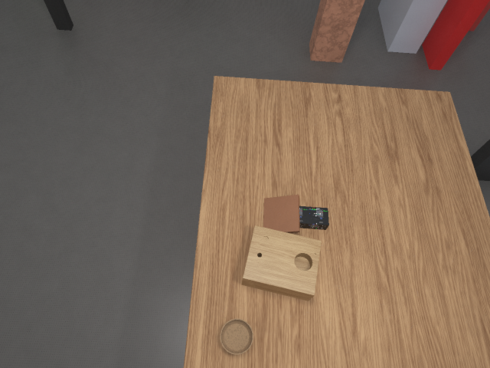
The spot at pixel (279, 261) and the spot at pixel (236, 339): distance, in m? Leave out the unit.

0.21

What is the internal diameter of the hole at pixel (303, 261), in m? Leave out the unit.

0.05

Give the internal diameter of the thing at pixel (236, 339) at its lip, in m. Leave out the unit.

0.07

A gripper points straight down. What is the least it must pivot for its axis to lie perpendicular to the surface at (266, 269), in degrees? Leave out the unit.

0

